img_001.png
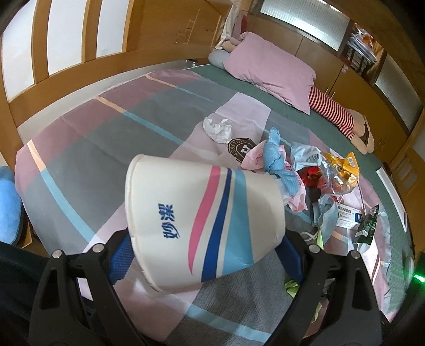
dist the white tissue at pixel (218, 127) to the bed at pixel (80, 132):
26.1 centimetres
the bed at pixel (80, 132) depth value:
23.2 centimetres
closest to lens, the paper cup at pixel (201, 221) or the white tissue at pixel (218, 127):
the paper cup
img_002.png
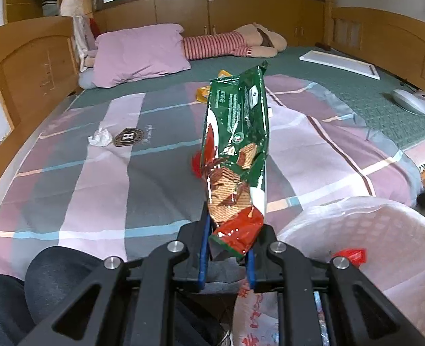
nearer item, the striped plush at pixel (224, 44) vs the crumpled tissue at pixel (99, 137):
the crumpled tissue
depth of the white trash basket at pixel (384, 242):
21.4 centimetres
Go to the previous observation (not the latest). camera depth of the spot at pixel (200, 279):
8.1 centimetres
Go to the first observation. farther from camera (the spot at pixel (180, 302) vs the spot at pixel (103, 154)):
the spot at pixel (103, 154)
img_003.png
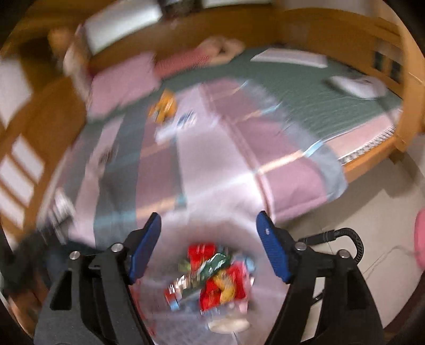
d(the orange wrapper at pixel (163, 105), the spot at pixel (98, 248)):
49.4 centimetres
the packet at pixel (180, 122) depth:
50.6 centimetres
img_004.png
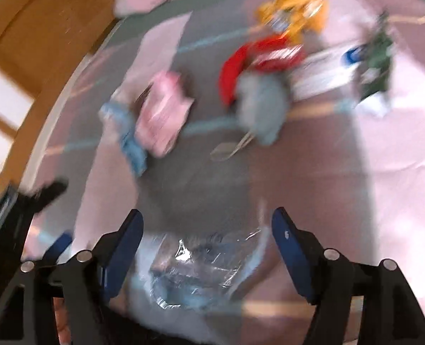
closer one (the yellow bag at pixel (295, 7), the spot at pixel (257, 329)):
the spot at pixel (257, 329)
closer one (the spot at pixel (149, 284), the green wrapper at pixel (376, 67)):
the green wrapper at pixel (376, 67)
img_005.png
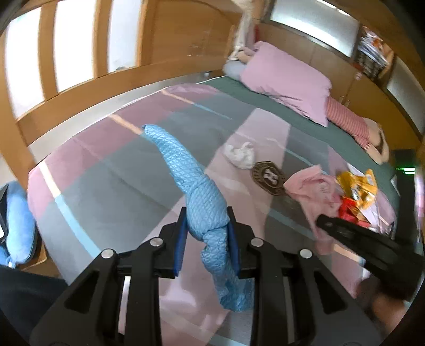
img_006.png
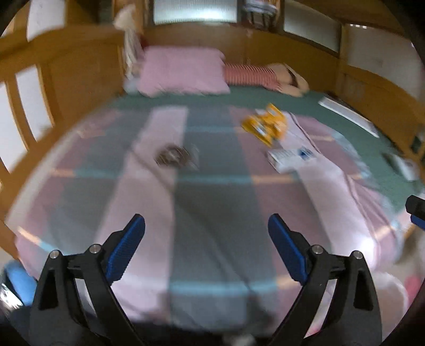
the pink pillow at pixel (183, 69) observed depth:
75.3 centimetres
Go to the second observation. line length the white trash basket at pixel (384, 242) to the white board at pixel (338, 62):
118.2 centimetres
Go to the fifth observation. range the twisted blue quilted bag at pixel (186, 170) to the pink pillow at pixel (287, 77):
79.6 centimetres
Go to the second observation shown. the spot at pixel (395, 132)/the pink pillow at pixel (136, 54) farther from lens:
the pink pillow at pixel (136, 54)
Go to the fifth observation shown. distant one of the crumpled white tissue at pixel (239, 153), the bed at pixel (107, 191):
the crumpled white tissue
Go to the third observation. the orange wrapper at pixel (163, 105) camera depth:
53.2 centimetres
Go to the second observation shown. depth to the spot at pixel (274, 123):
46.6 centimetres
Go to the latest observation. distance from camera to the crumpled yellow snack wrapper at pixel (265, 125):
42.2 centimetres
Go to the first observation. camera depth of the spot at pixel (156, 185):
8.1 centimetres
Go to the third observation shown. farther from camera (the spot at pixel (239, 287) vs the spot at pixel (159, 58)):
the spot at pixel (159, 58)
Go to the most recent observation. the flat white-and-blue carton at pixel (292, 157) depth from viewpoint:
34.8 centimetres
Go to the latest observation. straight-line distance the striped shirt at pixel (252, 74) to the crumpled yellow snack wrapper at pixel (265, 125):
71.2 centimetres
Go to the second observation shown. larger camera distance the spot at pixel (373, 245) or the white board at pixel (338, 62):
the white board at pixel (338, 62)
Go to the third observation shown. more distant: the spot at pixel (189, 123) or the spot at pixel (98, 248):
the spot at pixel (189, 123)
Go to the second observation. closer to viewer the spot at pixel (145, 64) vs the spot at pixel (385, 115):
the spot at pixel (385, 115)
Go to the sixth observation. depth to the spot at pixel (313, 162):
35.9 centimetres
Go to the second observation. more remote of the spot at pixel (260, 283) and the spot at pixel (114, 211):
the spot at pixel (114, 211)
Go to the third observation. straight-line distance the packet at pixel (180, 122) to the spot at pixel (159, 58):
115.5 centimetres
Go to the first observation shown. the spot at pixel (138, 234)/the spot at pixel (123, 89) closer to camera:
the spot at pixel (138, 234)
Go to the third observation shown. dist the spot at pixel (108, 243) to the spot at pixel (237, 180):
32.9 centimetres
